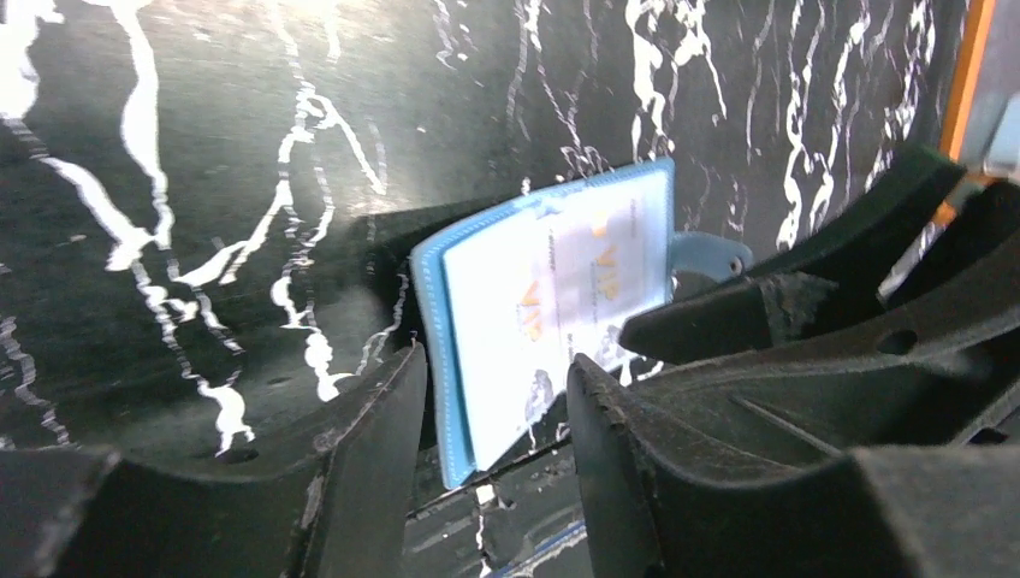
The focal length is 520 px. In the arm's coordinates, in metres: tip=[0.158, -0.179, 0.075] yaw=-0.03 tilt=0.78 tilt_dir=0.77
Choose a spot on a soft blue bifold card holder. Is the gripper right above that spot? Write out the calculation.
Soft blue bifold card holder: at (537, 273)
Where the gripper would land: (420, 308)
Gap right in the picture ≈ 0.055 m
Gap up in the picture ≈ 0.003 m
Picture right, in the arm's axes = (cos(yaw), sin(yaw)) = (cos(-0.03), sin(-0.03)) = (1.000, -0.030)
Picture up, in the arm's axes = (-sin(yaw), cos(yaw)) = (0.030, 1.000)
Move = gap right × picture right + gap up × picture up = 0.055 × (1.000, -0.030) + 0.003 × (0.030, 1.000) = (0.055, 0.001) m
Target = tip + move = (0.158, -0.179) + (0.055, 0.001) = (0.213, -0.178) m
Length of the move = √(0.055² + 0.001²) = 0.055 m
Lined up (within 0.02 m)? 0.055 ≥ 0.02, so no
